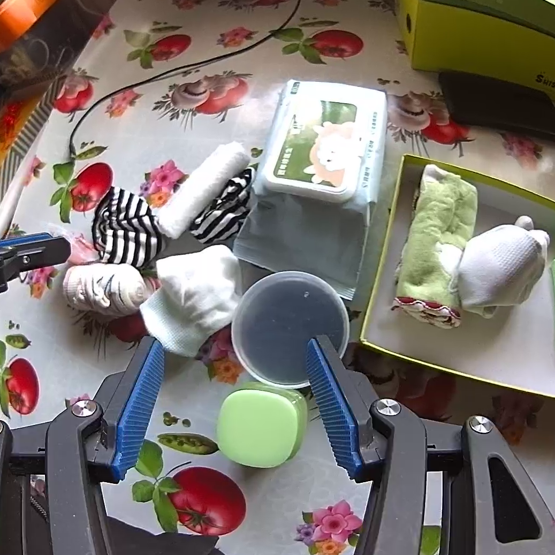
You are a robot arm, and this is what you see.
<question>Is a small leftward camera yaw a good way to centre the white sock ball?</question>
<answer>No</answer>
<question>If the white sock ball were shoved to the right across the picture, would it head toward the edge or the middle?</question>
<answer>The edge</answer>
